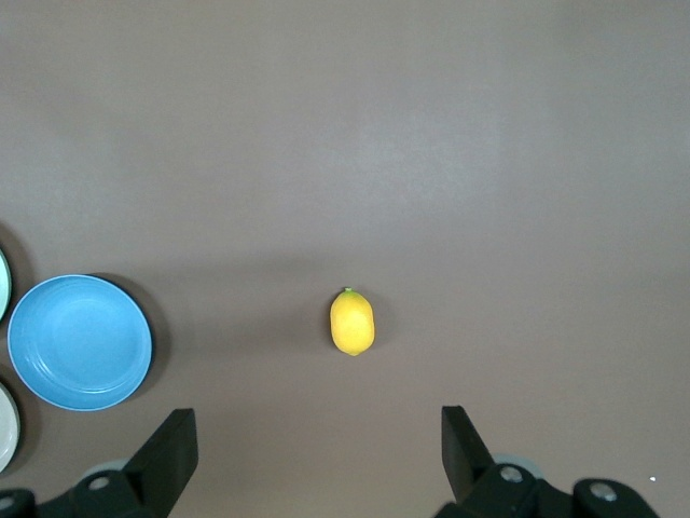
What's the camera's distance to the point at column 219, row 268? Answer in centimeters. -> 59.7
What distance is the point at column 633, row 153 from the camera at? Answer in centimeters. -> 58.8
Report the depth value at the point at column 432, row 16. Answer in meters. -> 0.561
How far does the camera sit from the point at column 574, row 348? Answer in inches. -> 24.5
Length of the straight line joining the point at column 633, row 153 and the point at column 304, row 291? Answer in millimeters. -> 509
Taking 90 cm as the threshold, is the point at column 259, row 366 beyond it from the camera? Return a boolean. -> False
